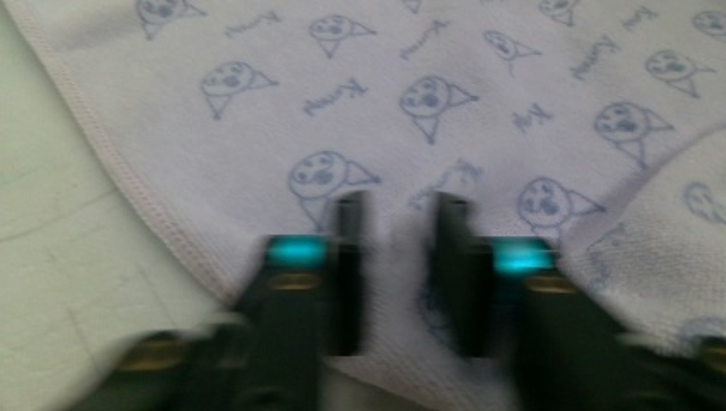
Q: Range to pixel <697, 136>?
A: 0.152 m
Q: Range to pixel <24, 108>?
A: 0.137 m
Q: Range to pixel <71, 273>?
A: 0.106 m
Q: Range to pixel <119, 269>?
A: 0.107 m
